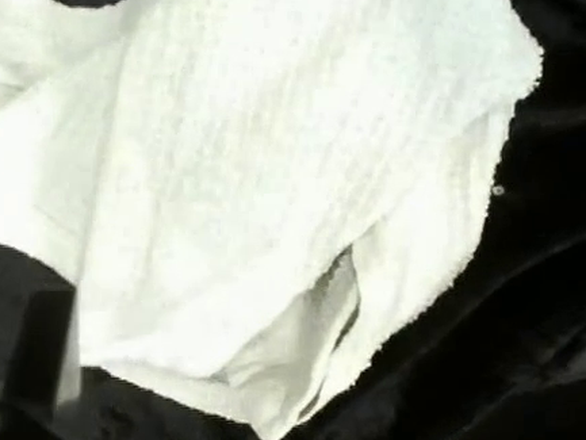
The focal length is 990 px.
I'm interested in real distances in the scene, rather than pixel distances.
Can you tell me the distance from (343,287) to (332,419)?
0.071m

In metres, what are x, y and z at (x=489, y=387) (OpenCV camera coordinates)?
(0.066, 0.057, 0.354)

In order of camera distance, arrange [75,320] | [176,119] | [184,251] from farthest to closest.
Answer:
[184,251], [176,119], [75,320]

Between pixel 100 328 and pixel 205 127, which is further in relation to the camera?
pixel 100 328

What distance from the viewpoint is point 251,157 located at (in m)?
0.284

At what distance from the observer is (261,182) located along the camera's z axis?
0.946ft

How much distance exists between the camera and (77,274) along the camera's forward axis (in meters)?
0.297

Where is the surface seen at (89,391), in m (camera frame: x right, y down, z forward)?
(-0.075, 0.064, 0.362)

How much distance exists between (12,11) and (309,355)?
0.482 feet

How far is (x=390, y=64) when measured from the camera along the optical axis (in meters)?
0.282

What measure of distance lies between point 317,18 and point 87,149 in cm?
7.6

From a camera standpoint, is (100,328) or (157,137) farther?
(100,328)

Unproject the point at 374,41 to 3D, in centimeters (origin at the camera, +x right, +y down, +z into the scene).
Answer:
(2.2, -5.0, 27.9)

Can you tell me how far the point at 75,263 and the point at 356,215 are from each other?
0.283 feet

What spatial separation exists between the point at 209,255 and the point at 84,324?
0.146 ft

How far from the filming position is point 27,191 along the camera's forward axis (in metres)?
0.290

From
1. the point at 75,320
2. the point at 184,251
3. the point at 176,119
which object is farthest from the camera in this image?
the point at 184,251

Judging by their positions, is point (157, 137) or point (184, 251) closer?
point (157, 137)

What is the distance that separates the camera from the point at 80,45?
29.7 centimetres

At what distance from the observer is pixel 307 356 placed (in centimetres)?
33.2

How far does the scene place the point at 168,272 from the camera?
0.977 feet

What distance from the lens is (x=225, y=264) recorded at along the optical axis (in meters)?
0.302

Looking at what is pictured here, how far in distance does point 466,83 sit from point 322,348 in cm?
9.6
